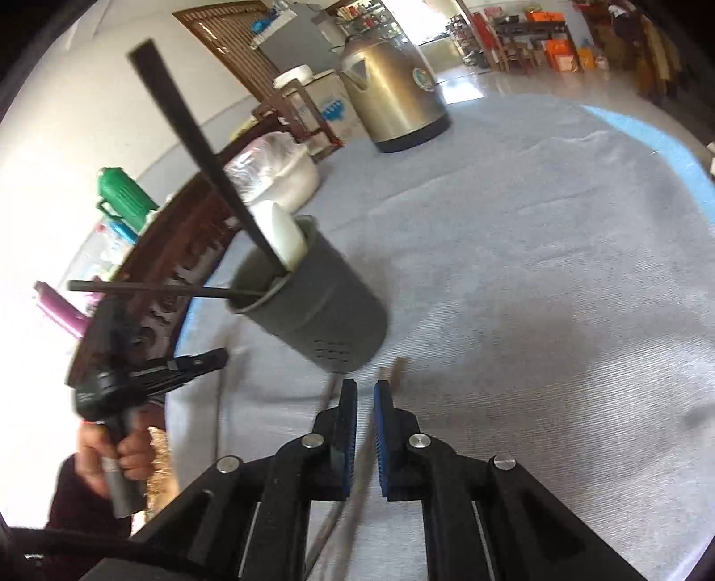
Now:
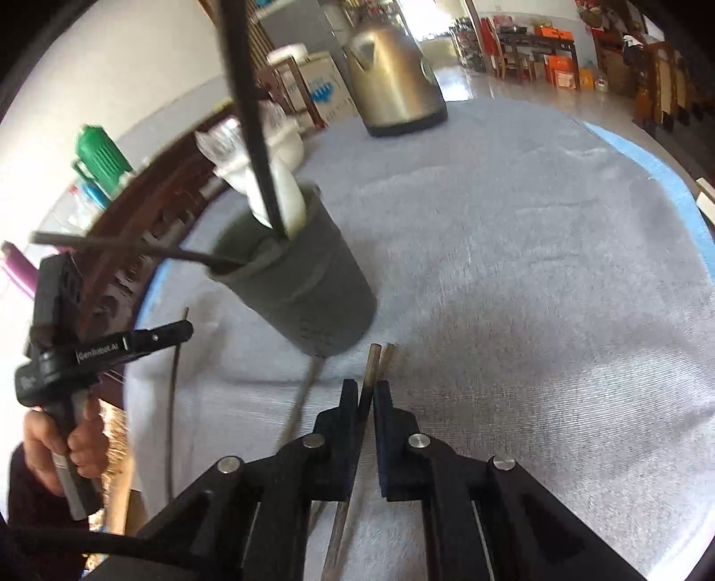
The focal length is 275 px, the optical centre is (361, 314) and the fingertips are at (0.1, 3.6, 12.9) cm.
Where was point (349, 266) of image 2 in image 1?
[356, 286]
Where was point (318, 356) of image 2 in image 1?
[336, 373]
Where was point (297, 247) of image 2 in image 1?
[302, 279]
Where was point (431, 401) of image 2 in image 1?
[441, 408]
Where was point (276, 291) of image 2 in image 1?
[290, 317]
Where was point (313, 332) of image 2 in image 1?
[329, 351]
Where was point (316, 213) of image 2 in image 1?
[315, 243]
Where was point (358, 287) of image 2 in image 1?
[367, 305]
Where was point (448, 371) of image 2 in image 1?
[457, 379]
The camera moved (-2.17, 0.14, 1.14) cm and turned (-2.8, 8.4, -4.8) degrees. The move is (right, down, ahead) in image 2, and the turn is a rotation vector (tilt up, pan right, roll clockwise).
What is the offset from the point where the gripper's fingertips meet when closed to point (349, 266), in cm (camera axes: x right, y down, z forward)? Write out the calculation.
Same point in image 1: (356, 286)
Lens distortion: small
With the camera's turn undone = (356, 286) rotated by (2.8, -8.4, 4.8) degrees = (318, 270)
Parallax in x = 318 - 349 = -31 px
Pixels from centre = 318 - 361 = -43 px
Depth = (focal length * move right - pixels from centre * move ahead) / parallax = (275 * (-2.17) - (-43) * 1.14) / (-31) = (-596.75 - (-49.02)) / (-31) = -547.73 / (-31) = 17.7 cm
Right of the camera = (x - centre x) * depth / focal length = (349 - 361) * 17.7 / 275 = -0.8 cm
Down from the camera = (y - centre y) * depth / focal length = (266 - 314) * 17.7 / 275 = -3.1 cm
From the fingertips = (right, down, depth) - fingertips = (-0.8, -3.1, 17.7) - (0.1, 3.6, 12.9) = (-0.9, -6.7, 4.8) cm
Would the fingertips close on that exact spot? no
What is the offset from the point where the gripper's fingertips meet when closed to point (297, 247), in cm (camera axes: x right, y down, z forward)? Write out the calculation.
Same point in image 1: (302, 279)
Lens distortion: small
With the camera's turn undone = (302, 279) rotated by (2.8, -8.4, 4.8) degrees = (261, 257)
Parallax in x = 261 - 297 = -36 px
Pixels from centre = 261 - 361 = -100 px
Depth = (focal length * move right - pixels from centre * move ahead) / parallax = (275 * (-2.17) - (-100) * 1.14) / (-36) = (-596.75 - (-114)) / (-36) = -482.75 / (-36) = 13.4 cm
Right of the camera ~ -3.2 cm
Down from the camera ~ -3.4 cm
From the fingertips = (right, down, depth) - fingertips = (-3.2, -3.4, 13.4) - (0.1, 3.6, 12.9) = (-3.3, -7.0, 0.5) cm
Would the fingertips close on that exact spot? no
